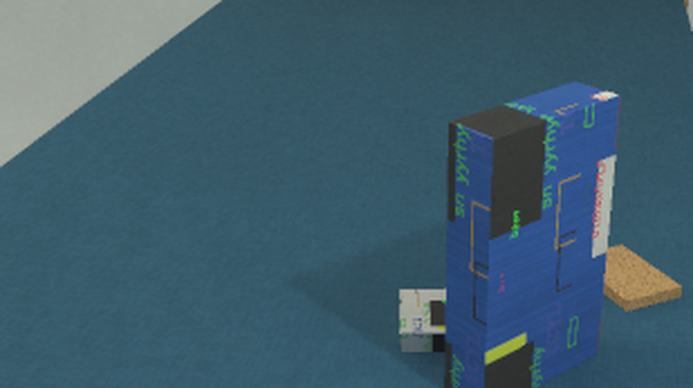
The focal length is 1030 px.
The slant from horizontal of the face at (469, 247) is 90 deg.
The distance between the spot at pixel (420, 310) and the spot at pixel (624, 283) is 0.161 metres.
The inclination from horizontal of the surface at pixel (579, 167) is 90 deg.
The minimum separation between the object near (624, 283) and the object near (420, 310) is 0.107 metres.
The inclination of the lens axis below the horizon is 25 deg.
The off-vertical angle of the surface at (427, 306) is 90 deg.
